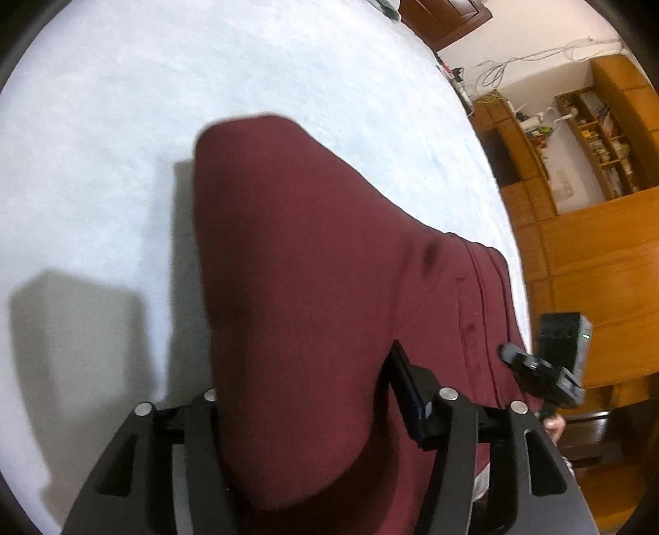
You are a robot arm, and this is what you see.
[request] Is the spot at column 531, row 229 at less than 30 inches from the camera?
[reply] No
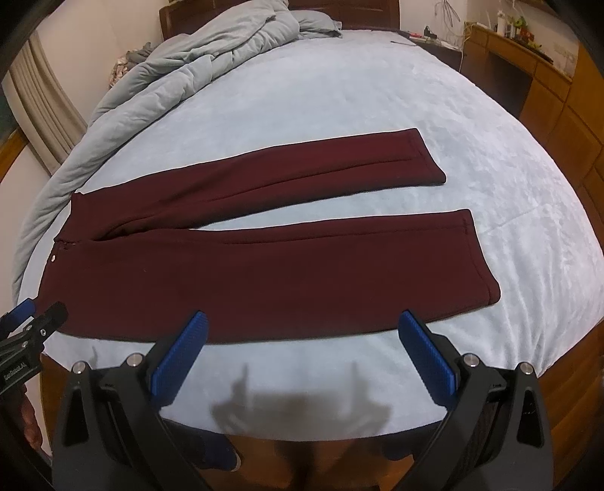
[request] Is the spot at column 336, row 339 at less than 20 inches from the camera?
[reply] Yes
